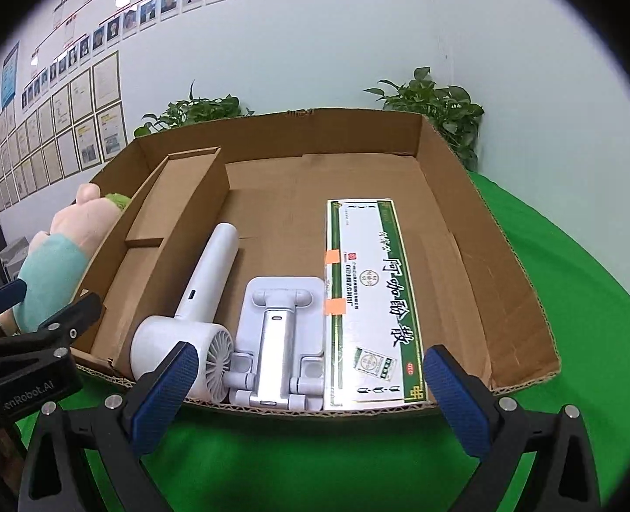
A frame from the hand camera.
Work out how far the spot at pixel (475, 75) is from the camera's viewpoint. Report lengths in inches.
Its depth is about 26.3 inches.

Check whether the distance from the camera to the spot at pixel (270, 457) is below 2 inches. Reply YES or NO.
NO

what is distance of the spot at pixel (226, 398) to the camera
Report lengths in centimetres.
The depth is 14.8 centimetres.

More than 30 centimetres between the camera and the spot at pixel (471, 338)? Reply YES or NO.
NO

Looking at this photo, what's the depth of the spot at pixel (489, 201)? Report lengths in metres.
0.503 metres, roughly.

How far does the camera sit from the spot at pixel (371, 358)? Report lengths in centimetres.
Roughly 14.8 centimetres from the viewpoint.

